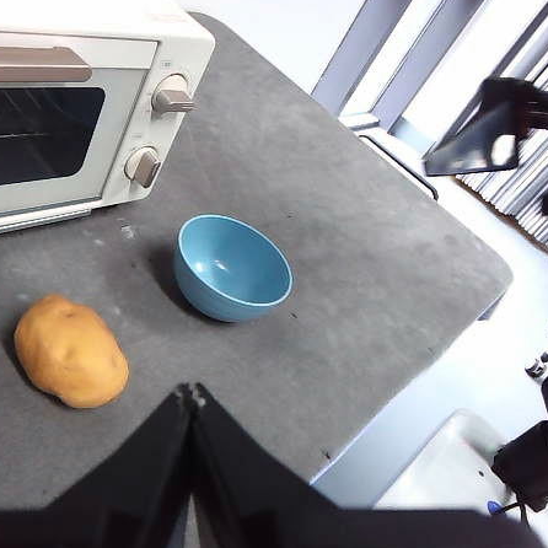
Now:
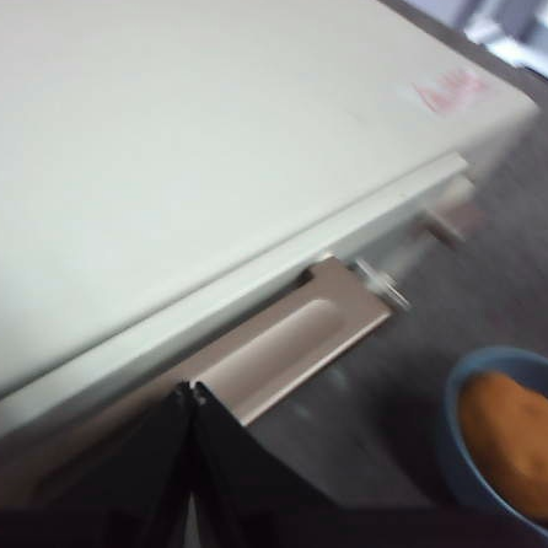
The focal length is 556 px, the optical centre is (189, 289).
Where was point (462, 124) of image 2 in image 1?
[163, 29]
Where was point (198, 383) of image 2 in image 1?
on the gripper
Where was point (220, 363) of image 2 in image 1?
[2, 64]
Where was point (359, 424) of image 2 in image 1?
[136, 256]
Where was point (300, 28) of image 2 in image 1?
out of view
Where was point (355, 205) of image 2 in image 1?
[90, 39]
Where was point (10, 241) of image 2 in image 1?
out of view
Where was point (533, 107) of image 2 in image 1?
[214, 39]
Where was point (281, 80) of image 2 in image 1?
out of view
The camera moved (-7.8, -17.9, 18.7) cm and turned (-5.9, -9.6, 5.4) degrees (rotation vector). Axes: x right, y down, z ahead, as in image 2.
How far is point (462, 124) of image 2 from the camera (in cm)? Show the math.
In image 1: (163, 29)
Lens distortion: small
Corrected for the turn = (163, 29) rotated by (5.9, 9.6, -5.4) degrees = (229, -46)
Shift in x = 229 - 462 = -233 px
Pixels from centre = 229 - 189 = 40 px
Depth = (focal length * move right - pixels from centre * move ahead) / shift = (556 * (-7.8) - 40 * 18.7) / (-233) = (-4336.8 - 748) / (-233) = -5084.8 / (-233) = 21.8 cm
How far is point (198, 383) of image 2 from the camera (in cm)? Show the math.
In image 1: it moves with the camera, so can't triangulate
Depth by eye ~ 12.9 cm
